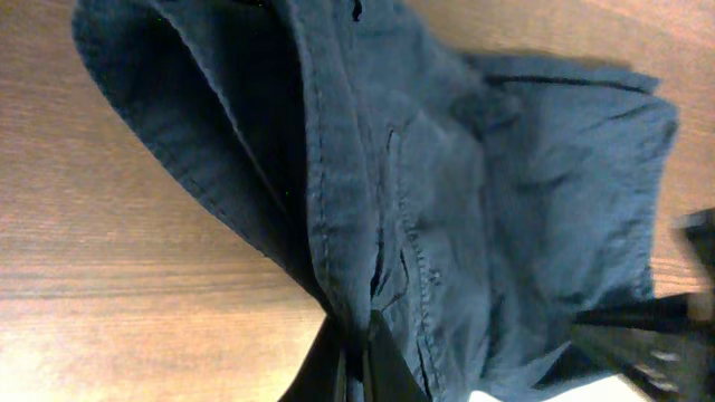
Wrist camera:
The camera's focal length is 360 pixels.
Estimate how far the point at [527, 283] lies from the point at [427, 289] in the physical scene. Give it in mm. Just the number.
108

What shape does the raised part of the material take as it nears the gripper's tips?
It narrows to a point, roughly like a long, folded cone.

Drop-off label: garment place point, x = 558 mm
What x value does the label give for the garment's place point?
The label gives an x value of 558 mm.

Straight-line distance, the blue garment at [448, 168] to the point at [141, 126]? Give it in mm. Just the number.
211

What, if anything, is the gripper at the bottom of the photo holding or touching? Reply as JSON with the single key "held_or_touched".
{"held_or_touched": "dark blue fabric"}

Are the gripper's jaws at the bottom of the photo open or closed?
The gripper's jaws are closed, or very nearly so.

